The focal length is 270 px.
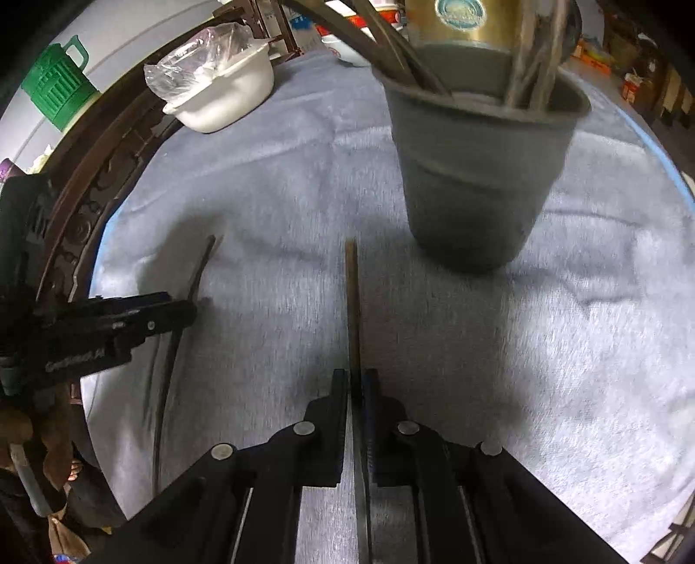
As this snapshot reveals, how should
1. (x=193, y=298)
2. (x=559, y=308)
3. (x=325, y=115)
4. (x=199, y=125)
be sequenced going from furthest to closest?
1. (x=199, y=125)
2. (x=325, y=115)
3. (x=193, y=298)
4. (x=559, y=308)

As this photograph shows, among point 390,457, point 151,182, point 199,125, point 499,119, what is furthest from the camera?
point 151,182

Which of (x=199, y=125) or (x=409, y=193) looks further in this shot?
(x=199, y=125)

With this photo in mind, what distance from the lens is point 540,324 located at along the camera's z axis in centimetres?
11.1

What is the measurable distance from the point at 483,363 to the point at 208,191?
0.913 ft

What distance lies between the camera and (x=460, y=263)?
0.125 meters

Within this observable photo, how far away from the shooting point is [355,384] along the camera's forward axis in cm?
12.7

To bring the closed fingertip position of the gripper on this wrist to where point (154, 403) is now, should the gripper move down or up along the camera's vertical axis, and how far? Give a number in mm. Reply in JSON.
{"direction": "down", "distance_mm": 42}

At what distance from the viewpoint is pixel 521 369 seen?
109 mm

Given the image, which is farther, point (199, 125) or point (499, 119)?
point (199, 125)

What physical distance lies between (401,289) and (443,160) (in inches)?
3.00

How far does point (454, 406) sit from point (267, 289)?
0.412 ft

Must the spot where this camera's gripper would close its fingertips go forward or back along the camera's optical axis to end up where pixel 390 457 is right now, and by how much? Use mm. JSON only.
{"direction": "back", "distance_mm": 58}

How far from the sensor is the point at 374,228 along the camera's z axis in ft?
0.512

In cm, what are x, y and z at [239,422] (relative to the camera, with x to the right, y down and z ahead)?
(-6.7, 7.0, 13.9)

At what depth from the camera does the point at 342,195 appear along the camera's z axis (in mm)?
172

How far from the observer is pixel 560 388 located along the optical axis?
10.0 centimetres

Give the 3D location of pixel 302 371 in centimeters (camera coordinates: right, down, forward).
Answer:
(-2.6, 3.5, 13.9)

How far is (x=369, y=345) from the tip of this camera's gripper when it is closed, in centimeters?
1.9

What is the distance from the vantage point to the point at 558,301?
11.0 cm

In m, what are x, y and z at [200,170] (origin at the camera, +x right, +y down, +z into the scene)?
(-0.180, -0.163, 0.253)

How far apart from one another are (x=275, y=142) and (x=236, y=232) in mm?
113

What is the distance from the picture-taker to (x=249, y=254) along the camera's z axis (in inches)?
6.94

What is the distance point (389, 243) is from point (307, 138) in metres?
0.148

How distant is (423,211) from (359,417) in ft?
0.330

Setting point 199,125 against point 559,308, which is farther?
point 199,125

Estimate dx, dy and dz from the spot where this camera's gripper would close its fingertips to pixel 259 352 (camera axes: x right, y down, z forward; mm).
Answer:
(-56, -9, 21)
